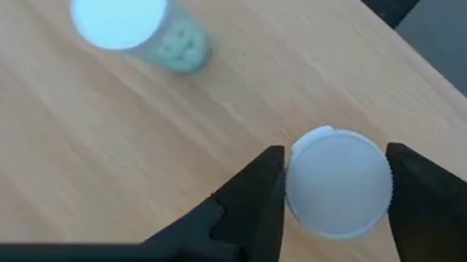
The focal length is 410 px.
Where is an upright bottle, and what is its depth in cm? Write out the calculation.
Location: (340, 183)
Edges: (325, 237), (352, 132)
Apparent size = sqrt((352 - 325)^2 + (237 - 132)^2) = 108 px
True size: about 2.7 cm
Distance = focal length * true size / apparent size = 410 * 2.7 / 108 = 10.2 cm
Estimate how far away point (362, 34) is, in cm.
17.0
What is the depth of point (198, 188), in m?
0.164
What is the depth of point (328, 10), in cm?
17.1
